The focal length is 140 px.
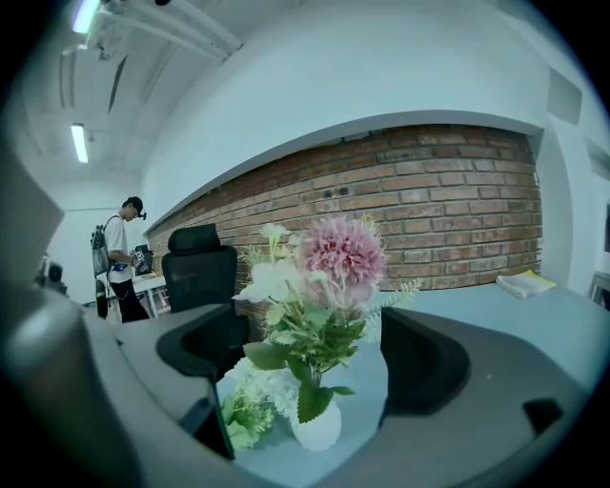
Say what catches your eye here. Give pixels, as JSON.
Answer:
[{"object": "small white vase", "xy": [316, 428]}]

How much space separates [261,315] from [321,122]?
1108mm

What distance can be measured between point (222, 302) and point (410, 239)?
1006 mm

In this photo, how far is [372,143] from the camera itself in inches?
20.20

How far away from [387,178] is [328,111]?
0.357 meters

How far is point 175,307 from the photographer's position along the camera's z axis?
67.5 cm

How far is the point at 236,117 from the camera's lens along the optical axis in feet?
2.140

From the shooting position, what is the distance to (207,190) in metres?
0.913

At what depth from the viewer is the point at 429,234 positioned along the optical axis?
462 millimetres

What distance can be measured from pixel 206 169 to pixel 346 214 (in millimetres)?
938

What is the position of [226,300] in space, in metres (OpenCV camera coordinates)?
(-0.451, 0.360, 0.749)

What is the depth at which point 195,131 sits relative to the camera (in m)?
0.878

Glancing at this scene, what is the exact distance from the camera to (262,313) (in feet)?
2.865

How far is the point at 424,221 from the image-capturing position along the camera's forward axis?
0.466 m

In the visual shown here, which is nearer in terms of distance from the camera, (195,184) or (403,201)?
(403,201)

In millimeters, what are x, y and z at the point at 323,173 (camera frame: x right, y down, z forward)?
(93, -300, 622)

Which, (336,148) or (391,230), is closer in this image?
(391,230)

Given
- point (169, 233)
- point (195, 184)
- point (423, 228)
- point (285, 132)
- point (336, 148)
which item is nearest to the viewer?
point (423, 228)
